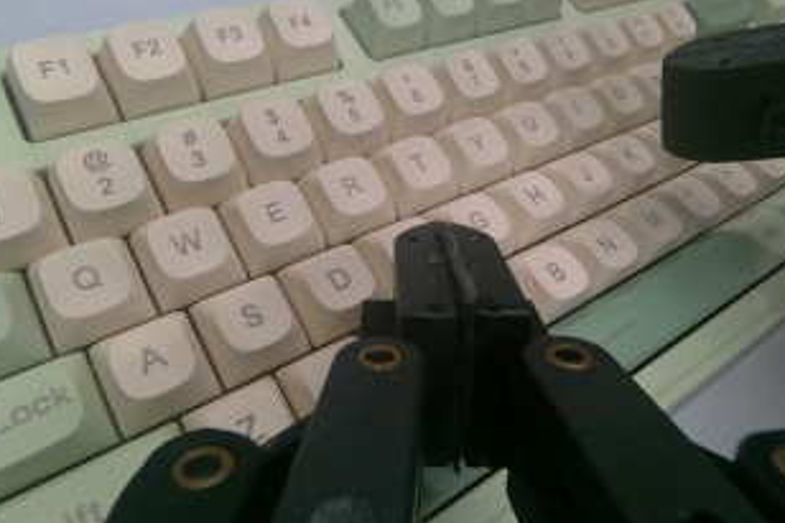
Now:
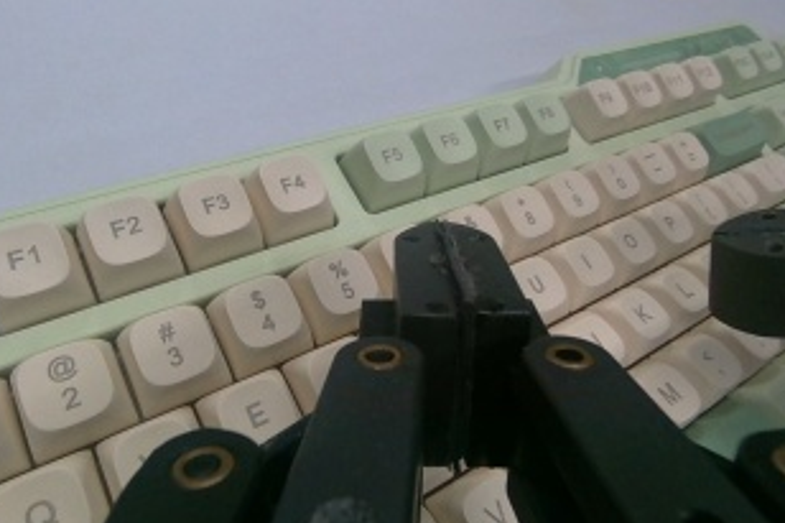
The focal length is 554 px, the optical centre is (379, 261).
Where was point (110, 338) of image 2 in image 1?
[136, 148]
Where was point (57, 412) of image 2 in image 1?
[94, 195]
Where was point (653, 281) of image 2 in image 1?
[641, 130]
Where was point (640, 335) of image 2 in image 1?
[628, 171]
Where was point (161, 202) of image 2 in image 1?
[179, 36]
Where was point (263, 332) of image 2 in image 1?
[278, 144]
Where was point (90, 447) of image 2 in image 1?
[124, 235]
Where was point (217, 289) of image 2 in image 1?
[233, 113]
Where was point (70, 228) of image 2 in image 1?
[93, 55]
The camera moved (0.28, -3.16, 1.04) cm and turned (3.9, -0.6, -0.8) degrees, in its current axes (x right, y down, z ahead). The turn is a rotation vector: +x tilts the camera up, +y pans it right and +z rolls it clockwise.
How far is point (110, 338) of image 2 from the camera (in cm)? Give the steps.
Match in image 1: (136, 148)
Lens distortion: small
Corrected for the turn = (136, 148) rotated by (-3.9, 0.6, 0.8) degrees = (147, 184)
Shift in y = 184 - 338 = -154 px
Pixels from centre = 184 - 261 = -77 px
Depth = (focal length * move down - pixels from centre * move ahead) / shift = (554 * (-3.16) - (-77) * 1.04) / (-154) = (-1750.64 - (-80.08)) / (-154) = -1670.56 / (-154) = 10.8 cm
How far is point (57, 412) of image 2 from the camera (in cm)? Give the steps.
Match in image 1: (94, 195)
Lens distortion: small
Corrected for the turn = (94, 195) rotated by (-3.9, 0.6, 0.8) degrees = (104, 229)
Shift in y = 229 - 412 = -183 px
Pixels from centre = 229 - 261 = -32 px
Depth = (focal length * move down - pixels from centre * move ahead) / shift = (554 * (-3.16) - (-32) * 1.04) / (-183) = (-1750.64 - (-33.28)) / (-183) = -1717.36 / (-183) = 9.4 cm
